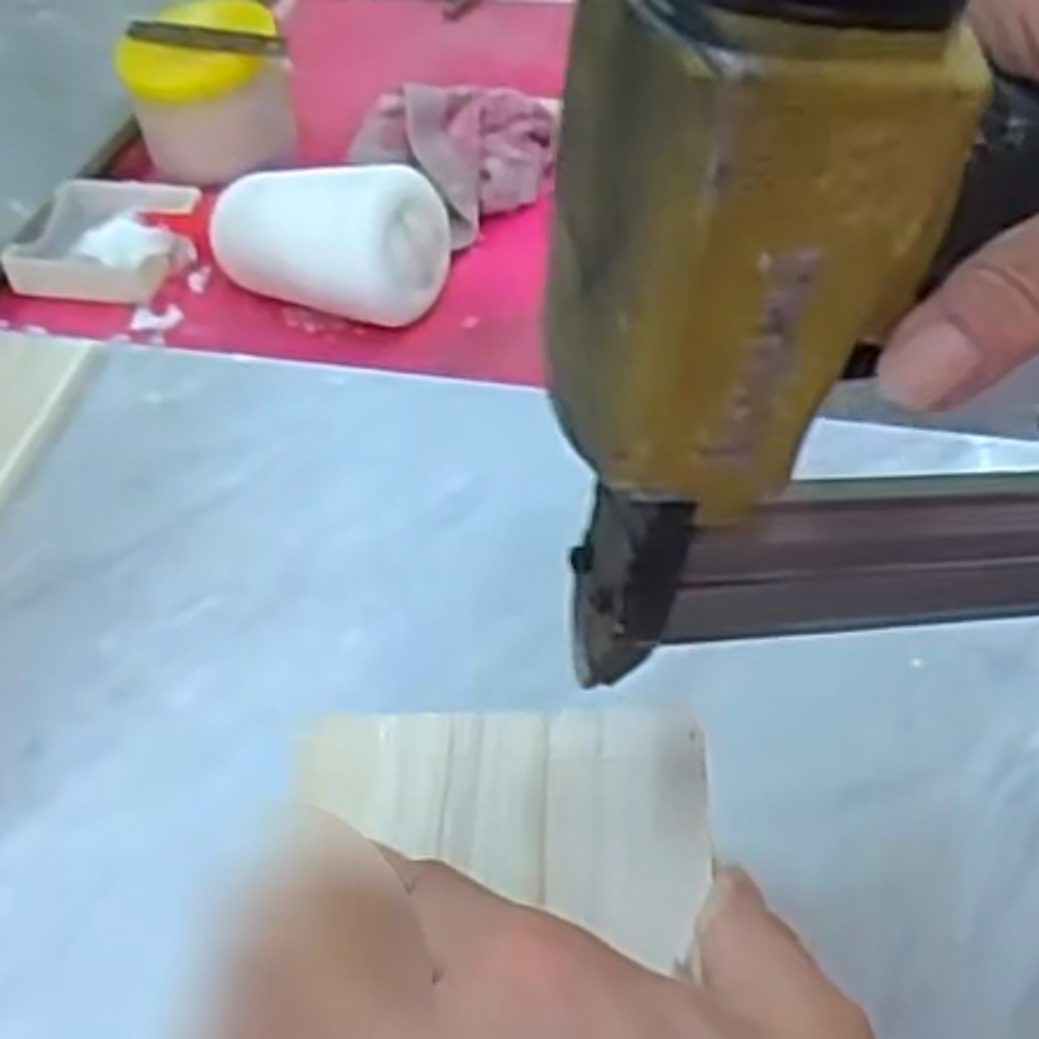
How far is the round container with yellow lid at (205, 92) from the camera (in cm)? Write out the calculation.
Opposite edges: (182, 2), (240, 177)
Actual span ≈ 9.4 cm
Apparent span = √((240 − 182)² + (177 − 2)²) = 184 px
Focal length ≈ 1400 px
Distance from the camera = focal length × actual span / apparent span = 1400 × 9.4 / 184 = 71.5 cm
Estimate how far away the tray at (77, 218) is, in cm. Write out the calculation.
Opposite edges: (6, 247), (182, 261)
Actual span ≈ 8.4 cm
Apparent span = √((182 − 6)² + (261 − 247)²) = 177 px
Distance from the camera = focal length × actual span / apparent span = 1400 × 8.4 / 177 = 66.4 cm
